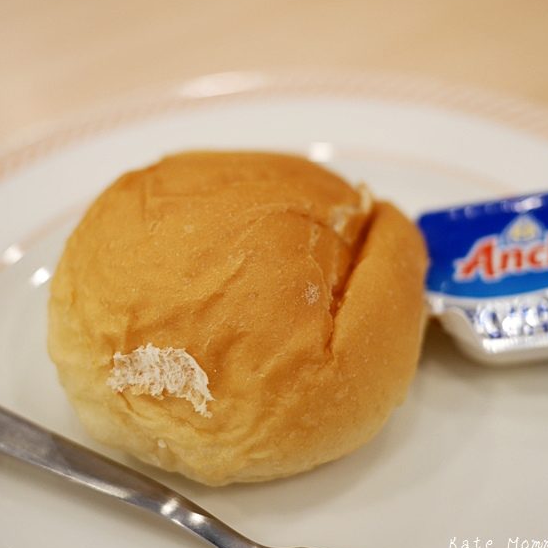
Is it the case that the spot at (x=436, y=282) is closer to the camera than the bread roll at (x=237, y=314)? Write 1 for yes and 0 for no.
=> 0
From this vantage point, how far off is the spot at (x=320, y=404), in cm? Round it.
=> The depth is 17 cm.
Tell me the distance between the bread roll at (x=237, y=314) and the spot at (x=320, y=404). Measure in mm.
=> The distance is about 23 mm.
